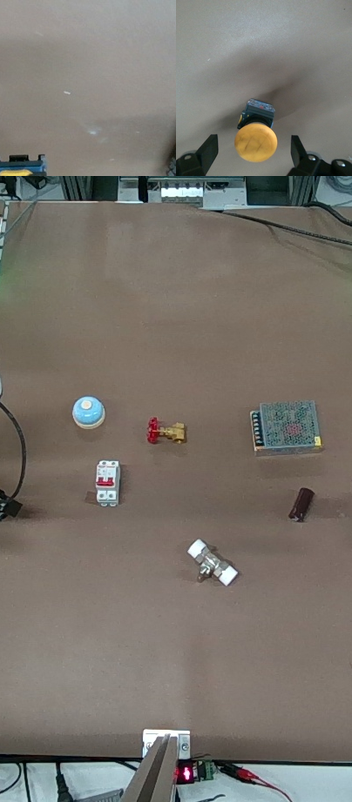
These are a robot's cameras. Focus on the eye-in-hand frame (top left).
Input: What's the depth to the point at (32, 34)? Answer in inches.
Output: 9.4 in
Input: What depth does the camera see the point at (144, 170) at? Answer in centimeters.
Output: 27.5 cm
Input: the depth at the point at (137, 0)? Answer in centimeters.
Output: 24.2 cm
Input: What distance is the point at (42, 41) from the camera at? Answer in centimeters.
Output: 24.1 cm
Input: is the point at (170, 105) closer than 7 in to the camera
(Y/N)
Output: N
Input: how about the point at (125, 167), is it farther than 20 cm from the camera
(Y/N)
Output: Y
